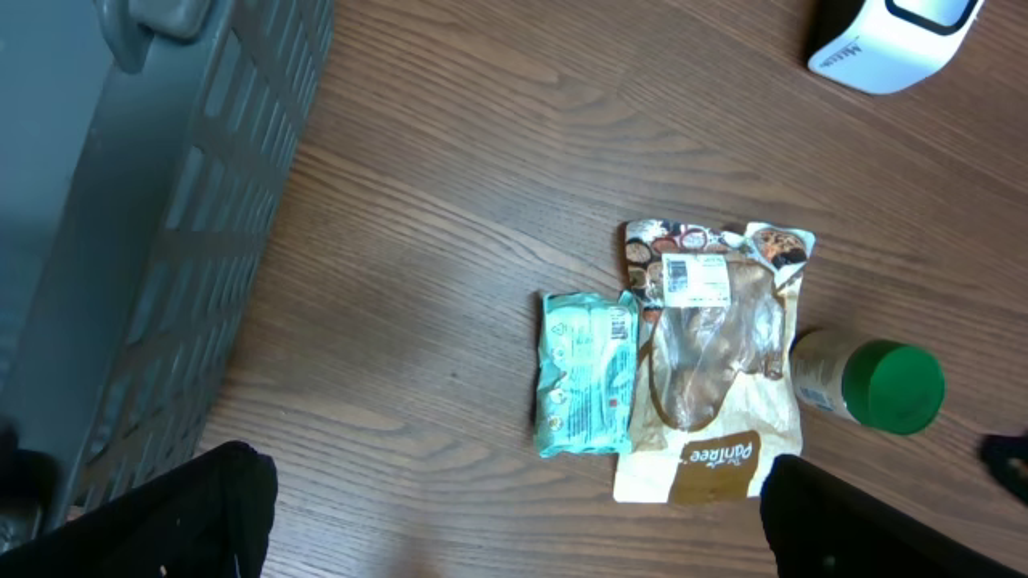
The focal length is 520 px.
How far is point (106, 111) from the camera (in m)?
0.128
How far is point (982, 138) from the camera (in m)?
0.471
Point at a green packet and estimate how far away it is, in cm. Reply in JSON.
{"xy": [590, 323], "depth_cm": 38.1}
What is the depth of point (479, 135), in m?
0.382
